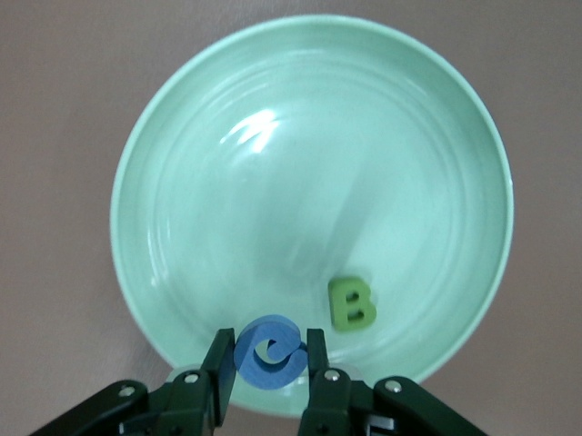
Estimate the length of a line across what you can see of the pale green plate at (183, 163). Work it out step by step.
Actual size ≈ 19.3 cm
Opposite edges: (113, 189), (513, 207)
Size in the image = √((513 − 113)² + (207 − 189)²) = 400 px
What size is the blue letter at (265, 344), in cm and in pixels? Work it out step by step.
Actual size ≈ 3.2 cm
Opposite edges: (257, 319), (281, 387)
Size in the image = √((281 − 257)² + (387 − 319)²) = 72 px
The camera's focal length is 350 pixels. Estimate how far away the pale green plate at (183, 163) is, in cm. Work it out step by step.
Distance = focal length × actual size ÷ size in the image = 350 × 19.3 ÷ 400 = 16.9 cm
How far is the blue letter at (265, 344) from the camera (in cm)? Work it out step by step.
Distance = focal length × actual size ÷ size in the image = 350 × 3.2 ÷ 72 = 15.6 cm
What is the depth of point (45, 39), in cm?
16.5
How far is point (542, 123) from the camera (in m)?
0.200
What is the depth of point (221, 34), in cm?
17.3
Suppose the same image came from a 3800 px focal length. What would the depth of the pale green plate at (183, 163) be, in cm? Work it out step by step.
Distance = focal length × actual size ÷ size in the image = 3800 × 19.3 ÷ 400 = 183.3 cm
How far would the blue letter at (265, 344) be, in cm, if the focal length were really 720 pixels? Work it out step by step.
Distance = focal length × actual size ÷ size in the image = 720 × 3.2 ÷ 72 = 32.0 cm
